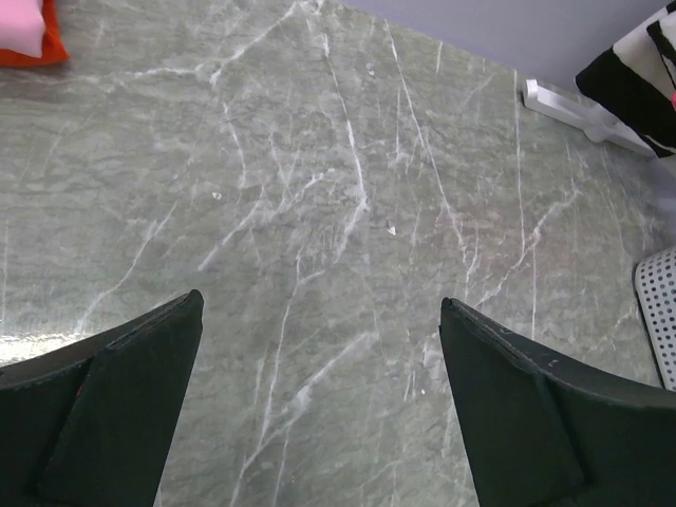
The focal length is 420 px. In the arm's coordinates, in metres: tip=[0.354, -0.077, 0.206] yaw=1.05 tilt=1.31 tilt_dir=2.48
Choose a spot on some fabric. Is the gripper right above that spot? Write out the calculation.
Fabric: at (53, 53)
Spot straight below the gripper: (211, 365)
Gap right in the image ≈ -0.147 m
Gap up in the image ≈ 0.205 m
Image right, in the arm's axes = (cos(yaw), sin(yaw)) = (cos(1.05), sin(1.05)) = (0.498, 0.867)
Image up, in the arm's axes = (-sin(yaw), cos(yaw)) = (-0.867, 0.498)
Move = gap right * image right + gap up * image up = -0.147 * (0.498, 0.867) + 0.205 * (-0.867, 0.498) = (-0.251, -0.025) m
Target = tip + move = (0.354, -0.077) + (-0.251, -0.025) = (0.103, -0.102) m
Length of the move = sqrt((-0.251)^2 + (-0.025)^2) = 0.252 m
Lined up (within 0.02 m)? 0.252 >= 0.02, so no
